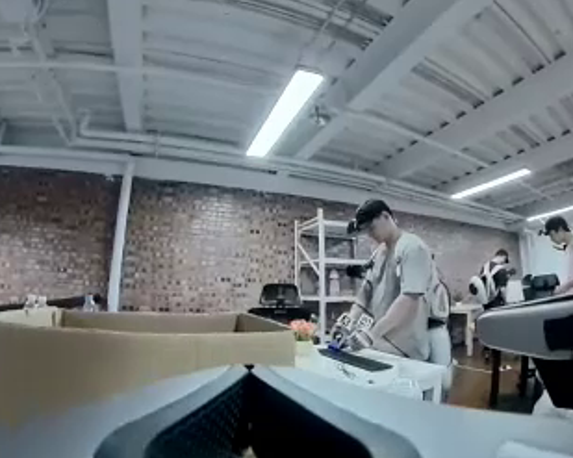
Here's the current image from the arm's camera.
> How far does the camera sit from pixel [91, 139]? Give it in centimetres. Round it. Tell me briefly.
The depth of pixel [91, 139] is 244 cm.
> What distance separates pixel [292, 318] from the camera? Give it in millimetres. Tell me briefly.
Pixel [292, 318] has a depth from the camera of 2229 mm.
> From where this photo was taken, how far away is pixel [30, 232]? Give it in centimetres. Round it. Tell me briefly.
The camera is separated from pixel [30, 232] by 230 cm.
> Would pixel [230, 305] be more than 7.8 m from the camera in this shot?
nope
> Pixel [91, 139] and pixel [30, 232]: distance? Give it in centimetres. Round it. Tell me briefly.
The straight-line distance between pixel [91, 139] and pixel [30, 232] is 125 cm.
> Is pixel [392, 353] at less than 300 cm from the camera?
yep
